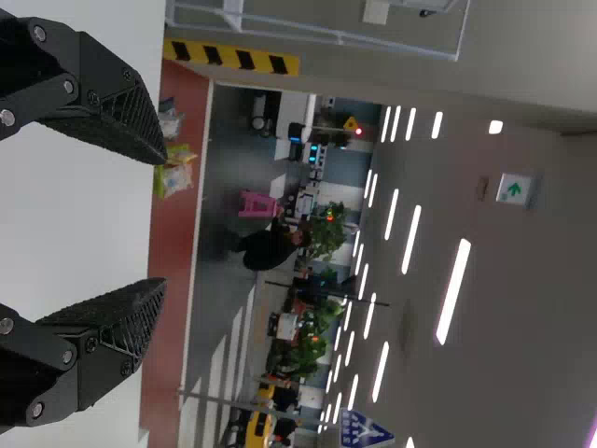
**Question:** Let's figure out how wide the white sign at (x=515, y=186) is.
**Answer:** 0.25m

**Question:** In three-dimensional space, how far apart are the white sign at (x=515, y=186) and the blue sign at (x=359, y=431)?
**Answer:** 2.50m

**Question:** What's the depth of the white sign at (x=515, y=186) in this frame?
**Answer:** 2.89m

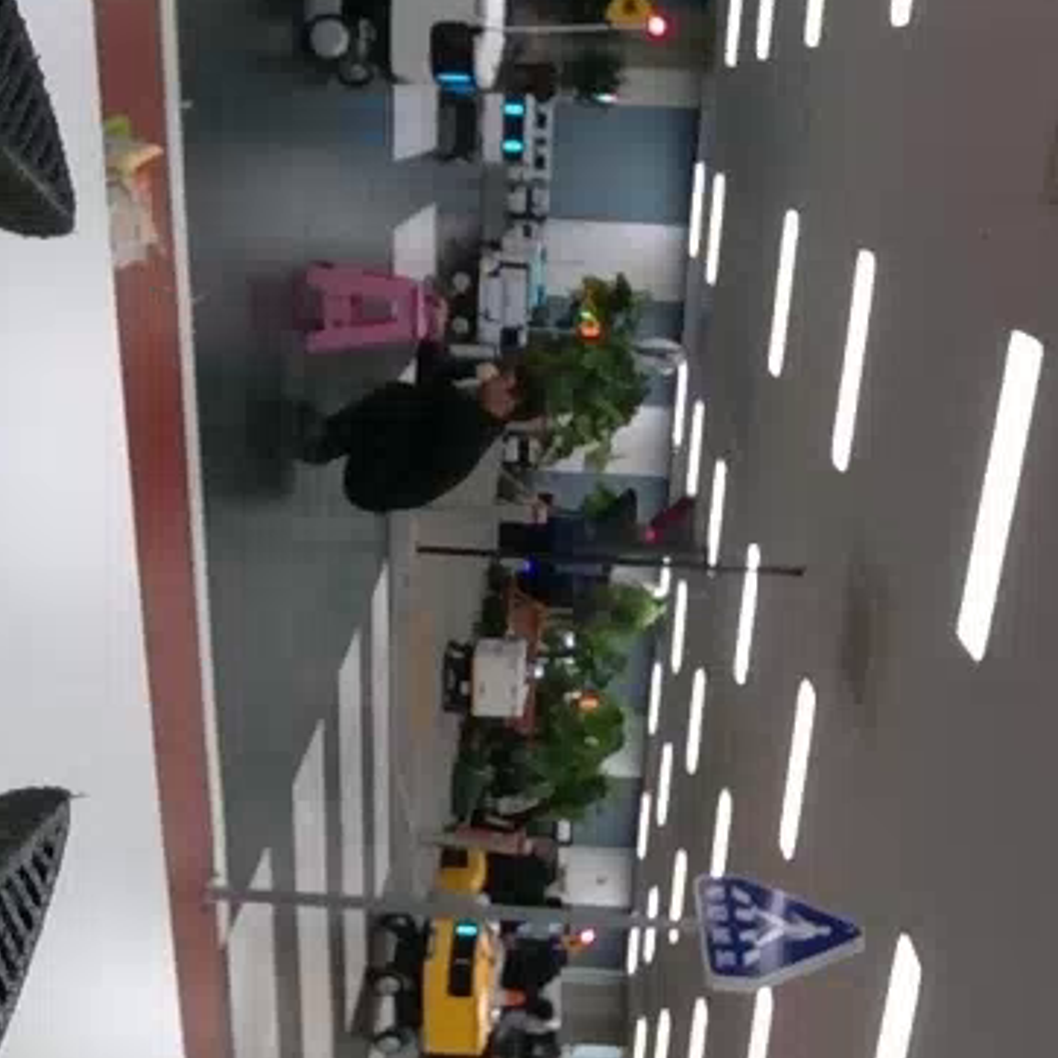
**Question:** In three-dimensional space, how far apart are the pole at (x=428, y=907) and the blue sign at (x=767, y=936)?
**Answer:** 1.05m

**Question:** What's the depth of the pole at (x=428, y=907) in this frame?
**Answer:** 3.61m

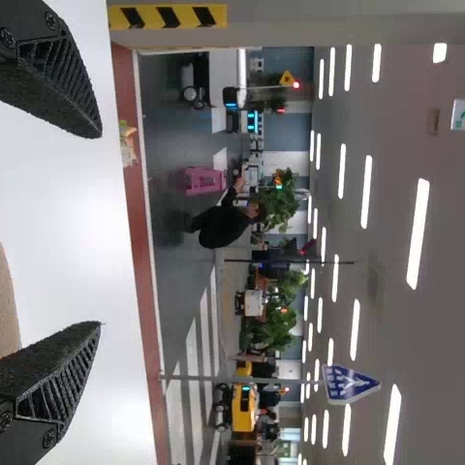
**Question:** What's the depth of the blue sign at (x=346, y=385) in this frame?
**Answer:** 3.40m

